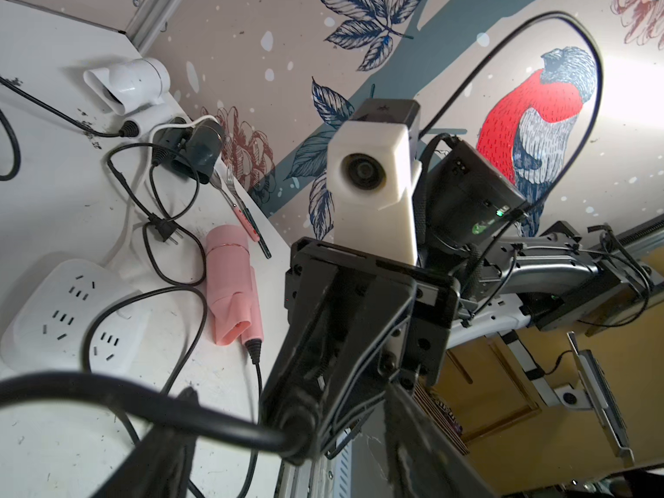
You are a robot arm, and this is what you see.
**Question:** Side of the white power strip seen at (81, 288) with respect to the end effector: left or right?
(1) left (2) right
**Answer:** 1

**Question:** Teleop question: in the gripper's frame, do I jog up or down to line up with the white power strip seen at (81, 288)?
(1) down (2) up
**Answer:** 1

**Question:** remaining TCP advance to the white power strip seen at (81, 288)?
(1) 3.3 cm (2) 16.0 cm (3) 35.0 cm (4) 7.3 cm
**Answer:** 2

